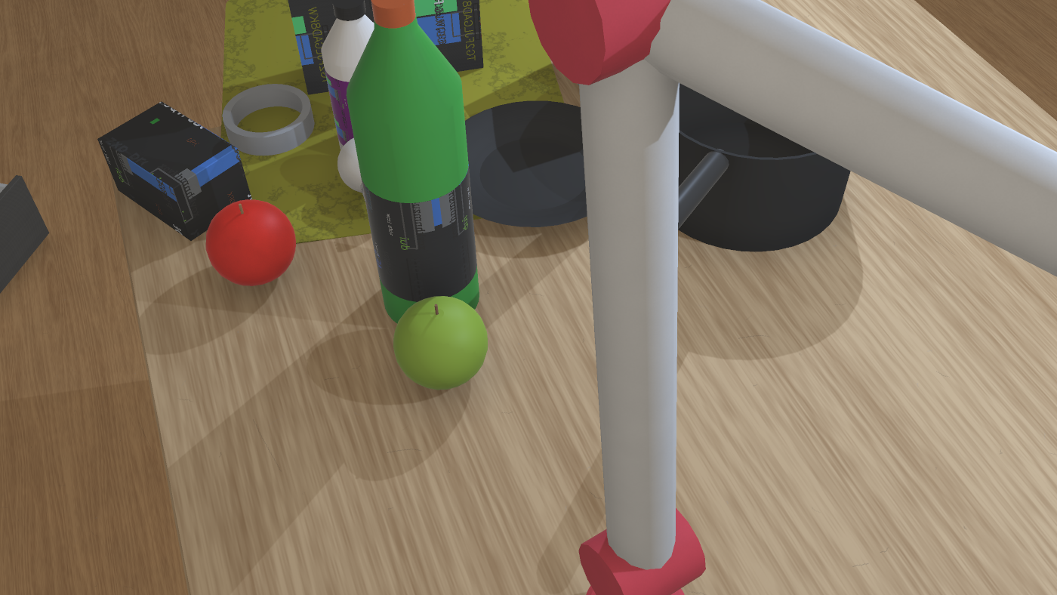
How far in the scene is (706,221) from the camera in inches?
39.60

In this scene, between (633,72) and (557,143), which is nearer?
(633,72)

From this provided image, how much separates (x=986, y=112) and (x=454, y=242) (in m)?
0.628

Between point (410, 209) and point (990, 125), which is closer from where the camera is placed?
point (990, 125)

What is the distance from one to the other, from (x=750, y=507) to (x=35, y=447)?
136.5 cm

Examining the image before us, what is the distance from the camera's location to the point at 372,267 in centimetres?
101.5

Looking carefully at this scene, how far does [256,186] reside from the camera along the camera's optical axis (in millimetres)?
1096

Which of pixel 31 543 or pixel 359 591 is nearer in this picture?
pixel 359 591

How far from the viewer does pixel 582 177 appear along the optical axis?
1.087m

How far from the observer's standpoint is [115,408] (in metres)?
1.821

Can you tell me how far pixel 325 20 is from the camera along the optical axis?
1.138m

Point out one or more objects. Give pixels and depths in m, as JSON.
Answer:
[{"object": "box", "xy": [174, 168], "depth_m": 1.013}, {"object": "plate", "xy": [527, 164], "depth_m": 1.104}]

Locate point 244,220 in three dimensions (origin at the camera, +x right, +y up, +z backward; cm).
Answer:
(-25.2, 6.9, -95.4)

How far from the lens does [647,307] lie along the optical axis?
0.516 meters

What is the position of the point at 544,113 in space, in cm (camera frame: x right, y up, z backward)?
(1.7, 19.5, -114.2)

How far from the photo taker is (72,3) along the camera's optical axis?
2694mm

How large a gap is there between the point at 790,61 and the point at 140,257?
30.82 inches

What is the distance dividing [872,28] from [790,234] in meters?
0.398
